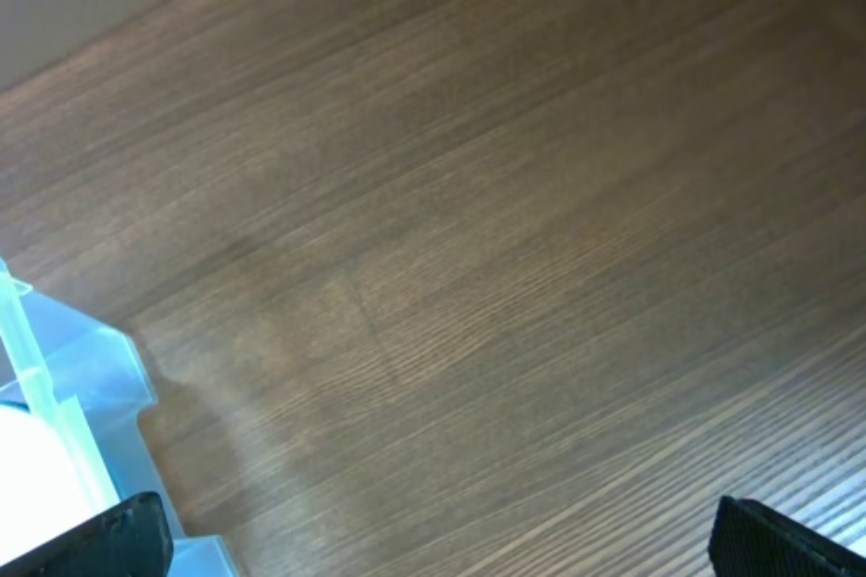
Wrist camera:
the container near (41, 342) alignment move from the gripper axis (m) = 0.217 left; 0.065 down
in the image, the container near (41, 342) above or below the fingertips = above
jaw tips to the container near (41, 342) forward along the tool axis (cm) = 18.8
